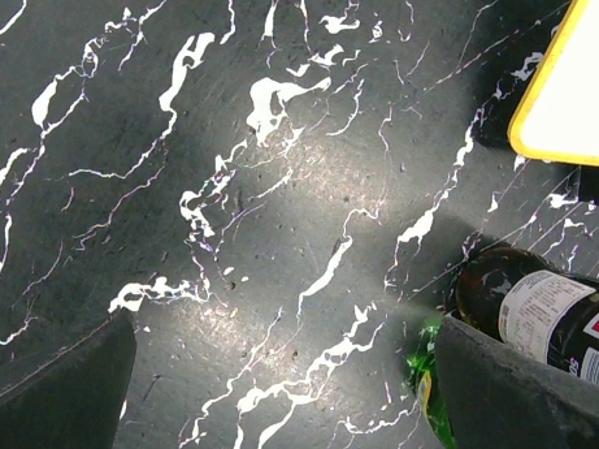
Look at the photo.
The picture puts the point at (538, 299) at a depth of 26 cm.
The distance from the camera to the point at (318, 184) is 32 cm.
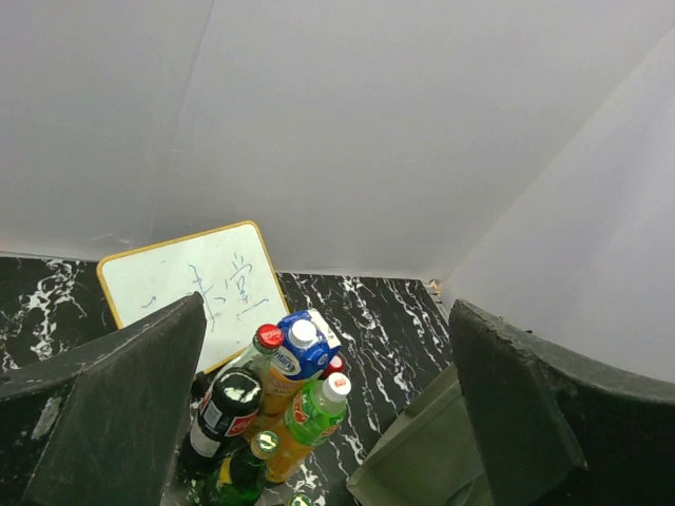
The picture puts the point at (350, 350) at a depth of 83 cm.
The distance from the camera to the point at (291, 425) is 50 cm.
